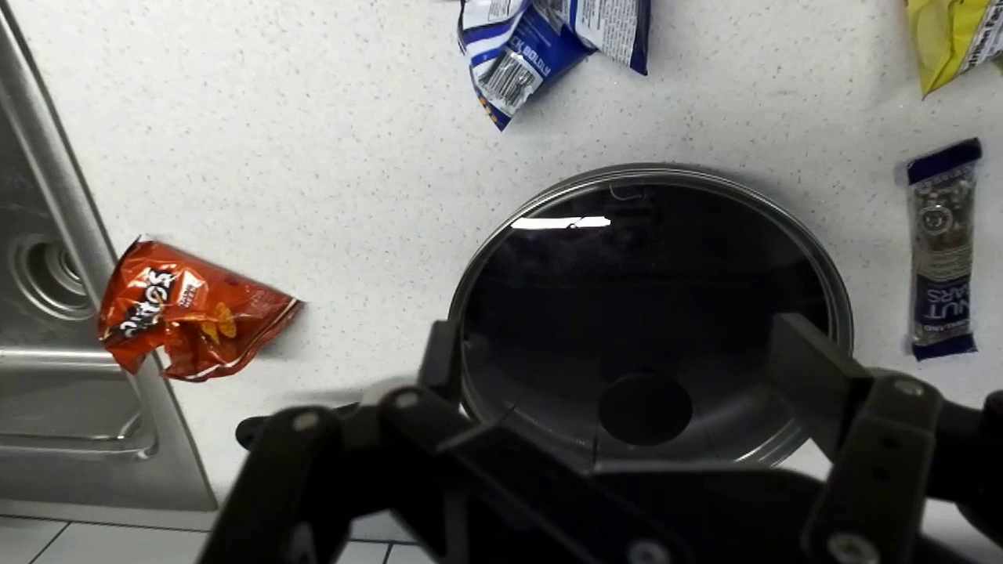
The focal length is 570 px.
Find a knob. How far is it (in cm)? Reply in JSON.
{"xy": [644, 409], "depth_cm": 36.0}
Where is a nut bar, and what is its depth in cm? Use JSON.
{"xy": [943, 259], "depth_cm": 39.0}
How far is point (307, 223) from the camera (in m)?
0.46
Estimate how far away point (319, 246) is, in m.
0.47
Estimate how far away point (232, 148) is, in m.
0.44
